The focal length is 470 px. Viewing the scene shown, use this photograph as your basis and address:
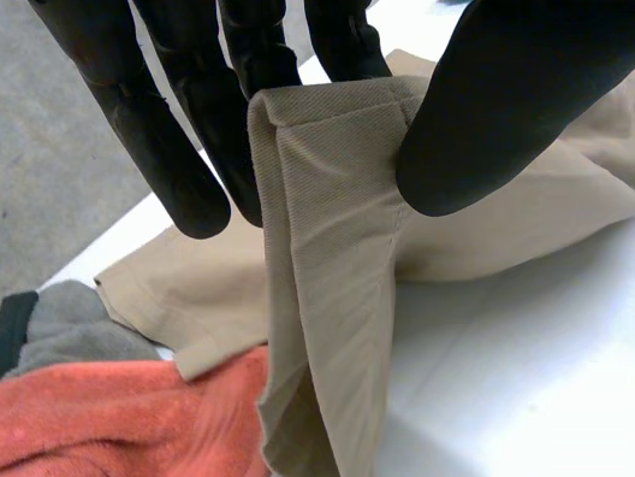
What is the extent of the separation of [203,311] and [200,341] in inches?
1.48

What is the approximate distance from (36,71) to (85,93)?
6.0cm

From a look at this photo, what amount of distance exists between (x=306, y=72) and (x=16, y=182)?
452mm

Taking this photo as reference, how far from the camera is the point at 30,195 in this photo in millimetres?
608

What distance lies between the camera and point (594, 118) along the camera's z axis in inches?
12.95

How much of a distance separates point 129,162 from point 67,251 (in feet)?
0.491

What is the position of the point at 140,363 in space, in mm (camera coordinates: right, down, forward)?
(-129, 91, 344)

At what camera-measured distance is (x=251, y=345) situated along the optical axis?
1.138 ft

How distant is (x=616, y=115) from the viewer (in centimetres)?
32.5

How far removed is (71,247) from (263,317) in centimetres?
41.6

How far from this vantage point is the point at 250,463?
289mm

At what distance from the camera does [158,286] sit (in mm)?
433

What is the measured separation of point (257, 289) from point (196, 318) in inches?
2.21

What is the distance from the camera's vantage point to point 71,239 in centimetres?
65.2

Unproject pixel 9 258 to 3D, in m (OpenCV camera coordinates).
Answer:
(-0.401, 0.026, 0.611)

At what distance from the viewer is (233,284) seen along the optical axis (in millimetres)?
399

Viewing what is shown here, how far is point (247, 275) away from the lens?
0.400 m

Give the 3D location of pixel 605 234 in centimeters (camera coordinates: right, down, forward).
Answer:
(18.8, -0.3, 30.6)

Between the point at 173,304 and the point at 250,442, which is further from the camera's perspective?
the point at 173,304
